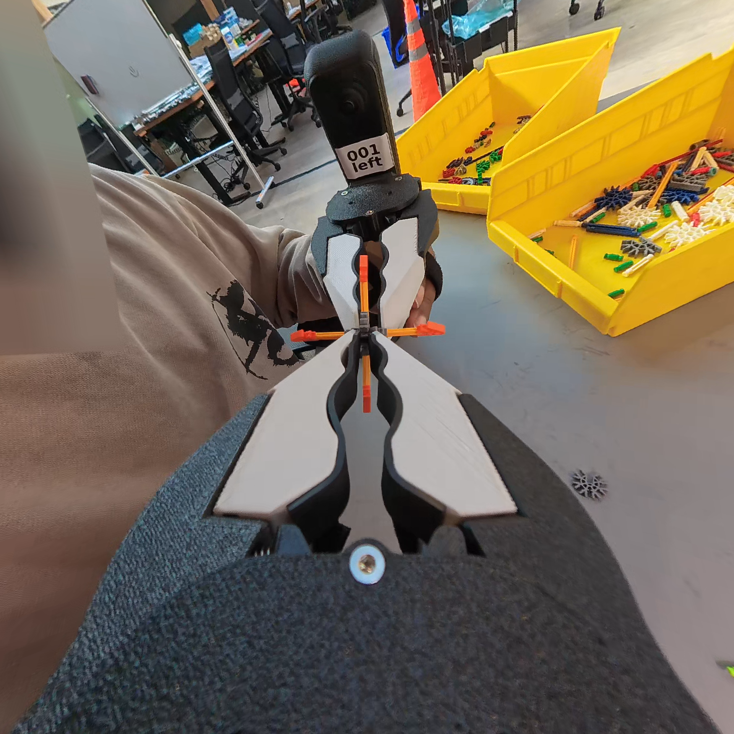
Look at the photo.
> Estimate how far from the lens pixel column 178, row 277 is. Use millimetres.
298 millimetres
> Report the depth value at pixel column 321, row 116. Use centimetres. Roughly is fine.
20 centimetres
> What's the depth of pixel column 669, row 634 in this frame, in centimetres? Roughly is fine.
19 centimetres
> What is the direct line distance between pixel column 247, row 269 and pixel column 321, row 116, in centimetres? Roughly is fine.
26 centimetres
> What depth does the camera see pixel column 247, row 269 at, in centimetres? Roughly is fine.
42 centimetres
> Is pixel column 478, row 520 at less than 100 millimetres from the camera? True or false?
True
